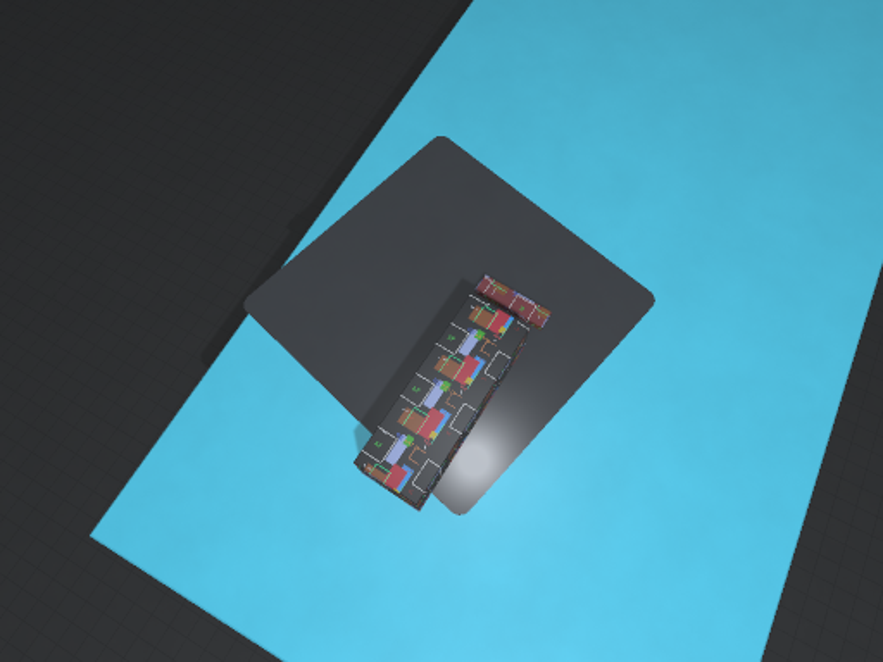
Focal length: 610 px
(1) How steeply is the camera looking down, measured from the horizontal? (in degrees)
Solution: 68°
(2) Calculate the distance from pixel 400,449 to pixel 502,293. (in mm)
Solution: 194mm
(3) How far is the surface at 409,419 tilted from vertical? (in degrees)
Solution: 90°
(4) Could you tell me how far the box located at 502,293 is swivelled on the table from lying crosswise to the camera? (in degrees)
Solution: 33°
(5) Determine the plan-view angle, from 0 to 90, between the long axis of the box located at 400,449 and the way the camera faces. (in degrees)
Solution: 34°
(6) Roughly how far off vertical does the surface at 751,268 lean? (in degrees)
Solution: 90°
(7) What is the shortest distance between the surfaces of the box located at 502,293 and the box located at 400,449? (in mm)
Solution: 25mm
